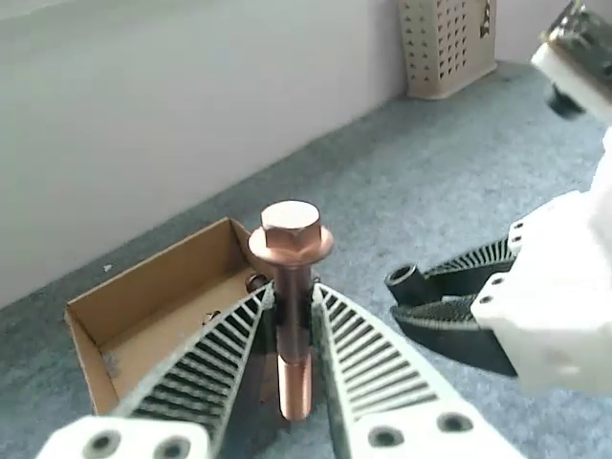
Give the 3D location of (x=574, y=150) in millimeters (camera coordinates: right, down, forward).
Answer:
(283, -84, 457)

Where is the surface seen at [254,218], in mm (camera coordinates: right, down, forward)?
(-57, -13, 474)

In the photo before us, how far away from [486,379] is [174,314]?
250 mm

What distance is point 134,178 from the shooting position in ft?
1.56

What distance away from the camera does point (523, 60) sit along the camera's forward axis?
2.600ft

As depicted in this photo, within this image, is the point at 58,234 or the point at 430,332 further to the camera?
the point at 58,234

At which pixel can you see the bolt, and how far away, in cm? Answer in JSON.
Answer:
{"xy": [291, 316], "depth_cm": 11.7}

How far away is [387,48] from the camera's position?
61.6 centimetres

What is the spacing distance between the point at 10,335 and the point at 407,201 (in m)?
0.40

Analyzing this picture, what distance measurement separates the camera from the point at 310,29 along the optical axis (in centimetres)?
53.0

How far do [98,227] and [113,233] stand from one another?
18mm

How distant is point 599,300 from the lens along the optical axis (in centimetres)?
13.0

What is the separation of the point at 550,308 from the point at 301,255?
0.09 meters

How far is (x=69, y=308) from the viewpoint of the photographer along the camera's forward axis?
33.5cm

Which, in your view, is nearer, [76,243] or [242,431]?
[242,431]

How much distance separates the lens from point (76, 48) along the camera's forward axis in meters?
0.40

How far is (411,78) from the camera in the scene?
2.100 ft

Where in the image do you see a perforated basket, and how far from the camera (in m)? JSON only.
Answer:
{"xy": [449, 42], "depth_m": 0.585}
